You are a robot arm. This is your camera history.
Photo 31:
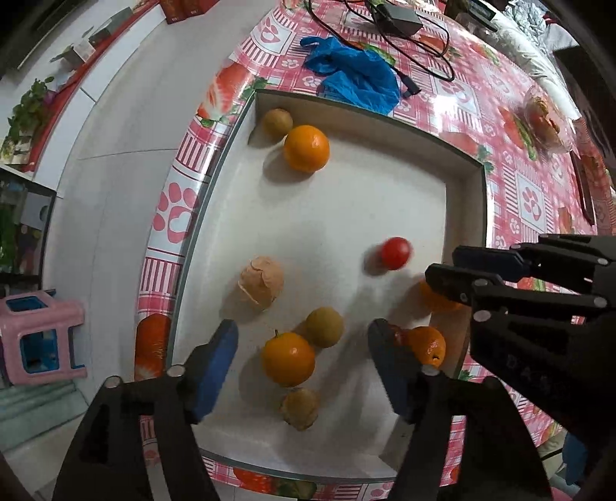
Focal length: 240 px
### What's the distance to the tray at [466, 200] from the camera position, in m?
0.173 meters.

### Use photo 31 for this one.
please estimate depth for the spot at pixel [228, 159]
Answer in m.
0.152 meters.

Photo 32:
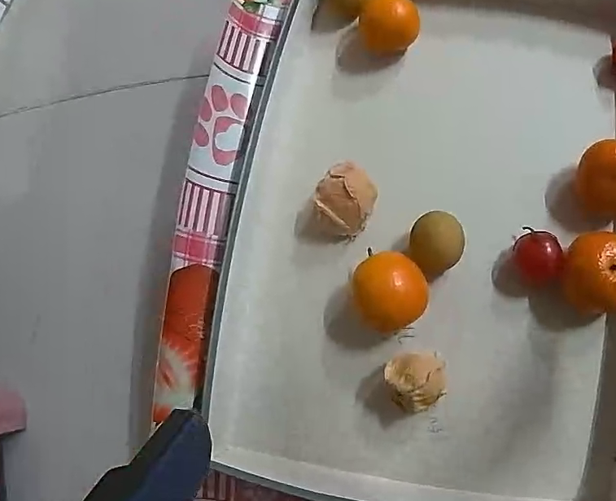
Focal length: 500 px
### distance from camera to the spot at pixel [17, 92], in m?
1.182 meters.

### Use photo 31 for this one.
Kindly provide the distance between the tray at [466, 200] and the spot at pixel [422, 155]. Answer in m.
0.058 meters.

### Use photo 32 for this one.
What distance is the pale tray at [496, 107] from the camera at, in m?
0.246 meters.

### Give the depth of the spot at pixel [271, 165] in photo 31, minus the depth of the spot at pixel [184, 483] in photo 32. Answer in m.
0.081 meters.

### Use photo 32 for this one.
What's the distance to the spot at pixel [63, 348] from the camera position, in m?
0.985 meters.

